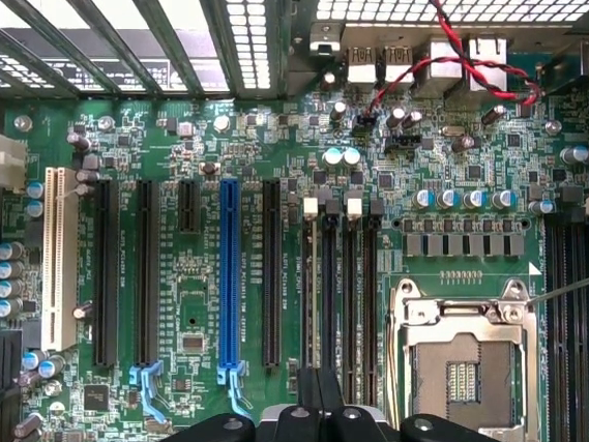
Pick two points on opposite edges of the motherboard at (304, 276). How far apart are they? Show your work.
Physical size ≈ 27.1 cm
Edge pixels: (0, 287), (545, 269)
Size in the image = sqrt((545 - 0)^2 + (287 - 269)^2) = 545 px
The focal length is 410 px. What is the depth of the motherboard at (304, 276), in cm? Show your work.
Depth = focal length * physical size / size in the image = 410 * 27.1 / 545 = 20.4 cm
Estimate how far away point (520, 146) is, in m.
0.210
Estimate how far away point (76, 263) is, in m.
0.200
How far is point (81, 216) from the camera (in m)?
0.202
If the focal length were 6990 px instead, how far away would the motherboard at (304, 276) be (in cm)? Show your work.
Depth = focal length * physical size / size in the image = 6990 * 27.1 / 545 = 347.6 cm
